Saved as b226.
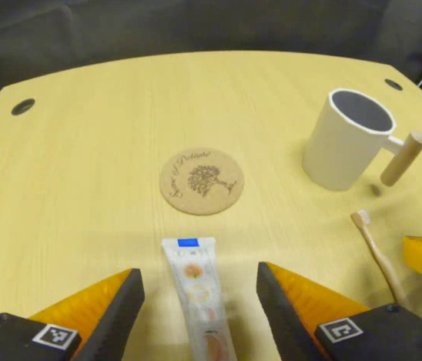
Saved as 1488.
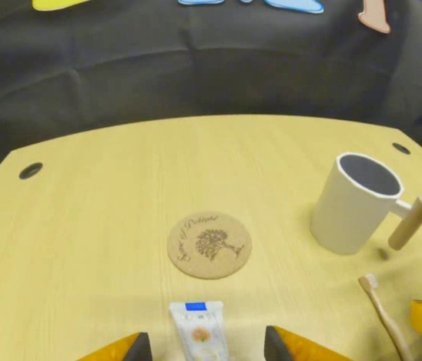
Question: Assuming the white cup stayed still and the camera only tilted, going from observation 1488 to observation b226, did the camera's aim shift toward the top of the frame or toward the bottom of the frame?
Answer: Toward the bottom of the frame.

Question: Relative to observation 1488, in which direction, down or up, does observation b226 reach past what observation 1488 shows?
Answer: Down.

